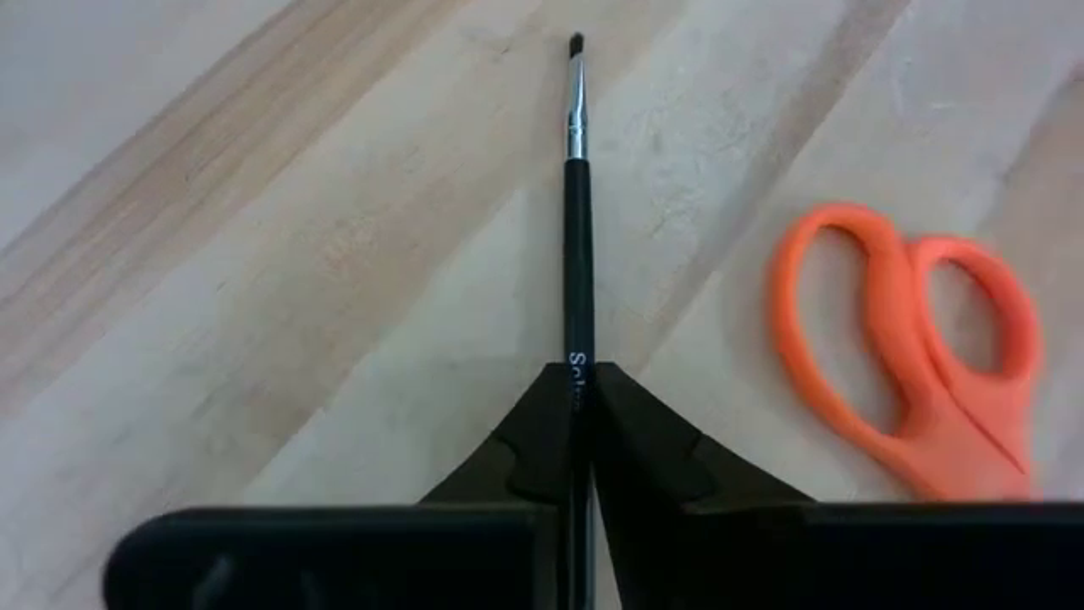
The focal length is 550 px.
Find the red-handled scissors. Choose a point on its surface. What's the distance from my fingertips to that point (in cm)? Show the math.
Where the fingertips would meet: pixel (593, 398), depth ≈ 10.9 cm
Red-handled scissors: pixel (957, 449), depth ≈ 11.6 cm
Ahead = object depth − fingertip depth = 11.6 − 10.9 = 0.7 cm
Right of the fingertips ≈ 7.8 cm
Down from the fingertips ≈ 1.2 cm
Straight-line distance = √(ahead² + right² + down²) = √(0.7² + 7.8² + 1.2²) = 7.9 cm
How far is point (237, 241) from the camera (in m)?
0.123
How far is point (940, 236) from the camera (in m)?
0.131
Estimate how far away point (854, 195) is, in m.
0.136
